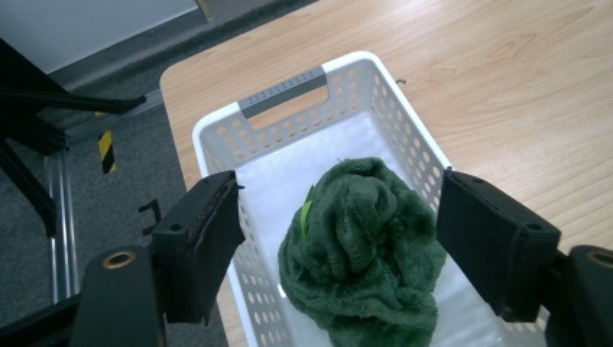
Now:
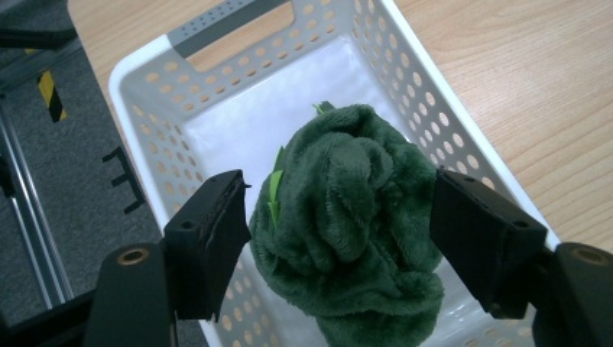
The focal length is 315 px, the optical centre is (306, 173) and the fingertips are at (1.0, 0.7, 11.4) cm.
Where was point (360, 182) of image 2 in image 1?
[369, 203]
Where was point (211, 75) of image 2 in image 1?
[262, 133]
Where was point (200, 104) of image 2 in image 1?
[250, 154]
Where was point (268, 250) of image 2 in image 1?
[296, 261]
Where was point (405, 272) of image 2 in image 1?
[404, 287]
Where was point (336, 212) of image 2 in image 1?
[351, 223]
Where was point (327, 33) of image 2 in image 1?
[352, 109]
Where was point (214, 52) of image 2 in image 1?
[267, 117]
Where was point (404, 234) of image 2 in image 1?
[404, 258]
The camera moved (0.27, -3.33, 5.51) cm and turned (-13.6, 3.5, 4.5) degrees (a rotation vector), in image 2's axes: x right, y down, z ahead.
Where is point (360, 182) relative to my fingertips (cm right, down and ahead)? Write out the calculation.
Match in image 1: (369, 203)
Lens distortion: small
Corrected for the turn = (369, 203) rotated by (13.6, -3.5, -4.5) degrees = (349, 124)
Disparity in y = 124 - 182 = -58 px
Pixels from centre = 124 - 173 = -49 px
Depth = (focal length * move down - pixels from centre * move ahead) / disparity = (315 * (-3.33) - (-49) * 5.51) / (-58) = (-1048.95 - (-269.99)) / (-58) = -778.96 / (-58) = 13.4 cm
Right of the camera = (x - centre x) * depth / focal length = (360 - 306) * 13.4 / 315 = 2.3 cm
Down from the camera = (y - centre y) * depth / focal length = (182 - 173) * 13.4 / 315 = 0.4 cm
From the fingertips = (right, down, depth) - fingertips = (2.3, 0.4, 13.4) - (1.0, 0.7, 11.4) = (1.3, -0.3, 2.0) cm
Would closing now pinch that exact spot? no
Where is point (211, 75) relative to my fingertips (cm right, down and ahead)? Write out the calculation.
Match in image 1: (262, 133)
Lens distortion: small
Corrected for the turn = (262, 133) rotated by (13.6, -3.5, -4.5) degrees = (233, 57)
Disparity in x = 233 - 211 = 22 px
Pixels from centre = 233 - 306 = -73 px
Depth = (focal length * move right - pixels from centre * move ahead) / disparity = (315 * 0.27 - (-73) * 5.51) / 22 = (85.05 - (-402.23)) / 22 = 487.28 / 22 = 22.1 cm
Right of the camera = (x - centre x) * depth / focal length = (211 - 306) * 22.1 / 315 = -6.7 cm
Down from the camera = (y - centre y) * depth / focal length = (75 - 173) * 22.1 / 315 = -6.9 cm
From the fingertips = (right, down, depth) - fingertips = (-6.7, -6.9, 22.1) - (1.0, 0.7, 11.4) = (-7.7, -7.6, 10.7) cm
Would closing now pinch that exact spot? no
